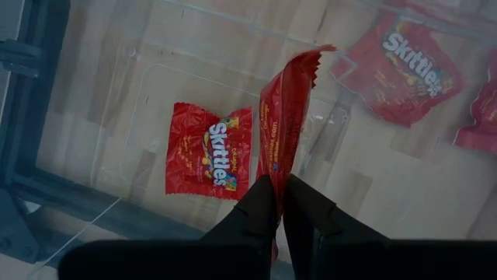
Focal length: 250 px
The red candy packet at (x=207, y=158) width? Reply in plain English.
In reality, the red candy packet at (x=207, y=158) is 0.069 meters wide.

